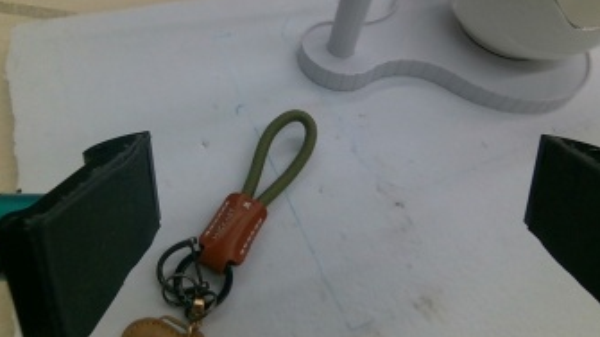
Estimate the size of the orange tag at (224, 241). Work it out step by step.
Real span: about 4.0 cm
Edge pixels: (211, 269), (248, 195)
Span in the image = sqrt((248 - 211)^2 + (269 - 195)^2) = 83 px
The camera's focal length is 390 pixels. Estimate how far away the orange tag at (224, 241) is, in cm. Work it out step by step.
Depth = focal length * real span / span in the image = 390 * 4.0 / 83 = 18.8 cm
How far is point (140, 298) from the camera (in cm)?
18.1
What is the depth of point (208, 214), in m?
0.210
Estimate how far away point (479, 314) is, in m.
0.200
